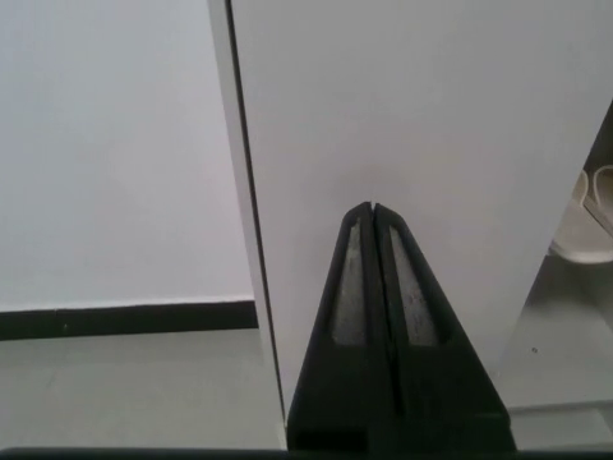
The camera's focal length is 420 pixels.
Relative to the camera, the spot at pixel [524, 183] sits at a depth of 11.7 inches.
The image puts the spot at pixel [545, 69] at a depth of 9.7 inches.
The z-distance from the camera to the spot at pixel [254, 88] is 9.6 inches.
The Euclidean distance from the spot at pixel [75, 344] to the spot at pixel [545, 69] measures 33.1 inches.
